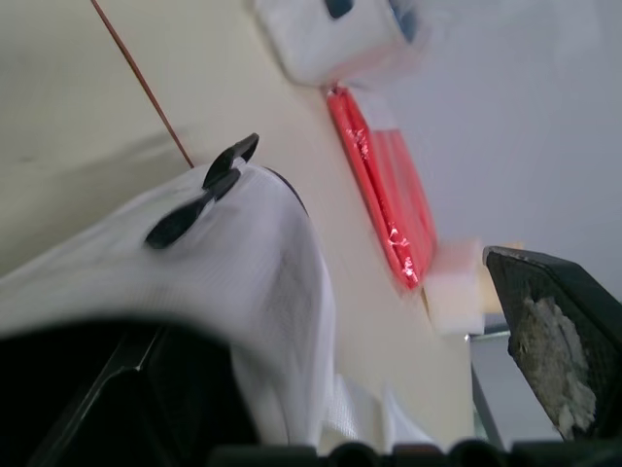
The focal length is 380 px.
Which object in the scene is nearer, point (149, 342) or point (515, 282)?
point (149, 342)

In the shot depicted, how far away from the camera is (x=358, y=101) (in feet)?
1.433

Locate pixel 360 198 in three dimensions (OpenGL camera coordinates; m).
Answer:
(0.050, 0.041, -0.407)

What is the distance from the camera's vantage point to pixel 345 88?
0.419m

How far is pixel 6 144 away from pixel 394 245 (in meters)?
0.356

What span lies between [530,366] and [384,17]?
0.288 meters

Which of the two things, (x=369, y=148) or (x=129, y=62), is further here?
(x=369, y=148)

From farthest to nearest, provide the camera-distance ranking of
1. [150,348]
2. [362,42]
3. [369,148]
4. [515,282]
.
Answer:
1. [369,148]
2. [362,42]
3. [515,282]
4. [150,348]

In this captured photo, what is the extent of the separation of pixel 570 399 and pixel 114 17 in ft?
0.729

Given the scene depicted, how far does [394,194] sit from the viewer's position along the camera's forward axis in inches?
17.31

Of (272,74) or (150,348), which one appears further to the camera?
(272,74)

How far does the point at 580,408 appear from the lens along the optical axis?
65mm

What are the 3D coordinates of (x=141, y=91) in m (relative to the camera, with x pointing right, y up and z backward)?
(-0.082, 0.069, -0.180)

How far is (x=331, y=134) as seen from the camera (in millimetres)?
390

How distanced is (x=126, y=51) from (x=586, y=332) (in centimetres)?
20.5

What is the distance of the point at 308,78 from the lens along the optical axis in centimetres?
34.0

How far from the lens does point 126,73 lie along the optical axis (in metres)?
0.175

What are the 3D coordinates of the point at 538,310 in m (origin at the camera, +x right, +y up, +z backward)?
(0.045, -0.015, -0.076)

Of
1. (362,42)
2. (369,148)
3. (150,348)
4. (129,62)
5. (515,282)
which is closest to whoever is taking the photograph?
(150,348)

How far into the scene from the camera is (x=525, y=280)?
0.082 meters

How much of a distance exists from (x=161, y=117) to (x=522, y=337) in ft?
0.581

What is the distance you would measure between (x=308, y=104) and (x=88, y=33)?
0.227m

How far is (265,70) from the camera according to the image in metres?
0.308
